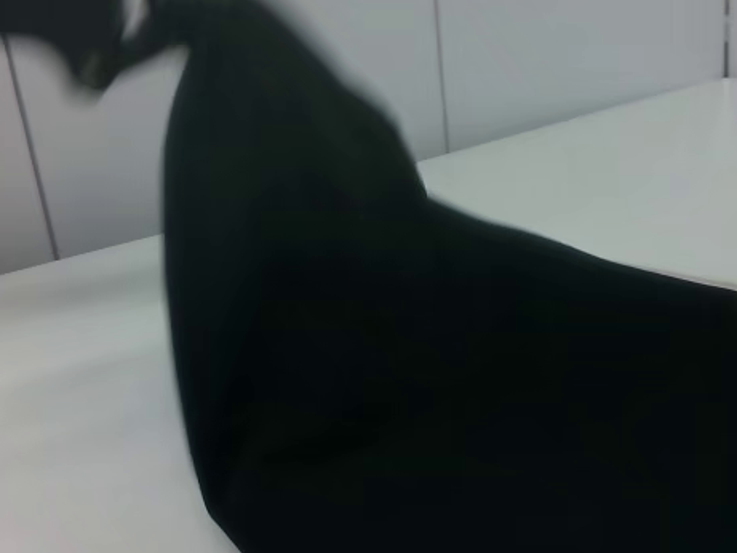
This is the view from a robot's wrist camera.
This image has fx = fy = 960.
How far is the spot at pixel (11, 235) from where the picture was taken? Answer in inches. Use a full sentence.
Relative to the camera, the spot at pixel (11, 235) sits at a depth of 29.4 inches.

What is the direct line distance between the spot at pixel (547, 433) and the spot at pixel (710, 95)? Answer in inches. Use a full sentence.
Measured in 3D, the distance from the spot at pixel (547, 433) to the spot at pixel (710, 95) is 31.7 inches.

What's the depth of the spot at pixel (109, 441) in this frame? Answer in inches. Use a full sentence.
From the lens, the spot at pixel (109, 441) is about 16.1 inches away.

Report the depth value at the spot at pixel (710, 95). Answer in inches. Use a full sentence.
From the lens, the spot at pixel (710, 95) is about 41.9 inches away.

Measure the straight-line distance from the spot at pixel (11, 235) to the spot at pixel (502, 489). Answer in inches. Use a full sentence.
From the spot at pixel (11, 235) to the spot at pixel (502, 489) it is 21.0 inches.

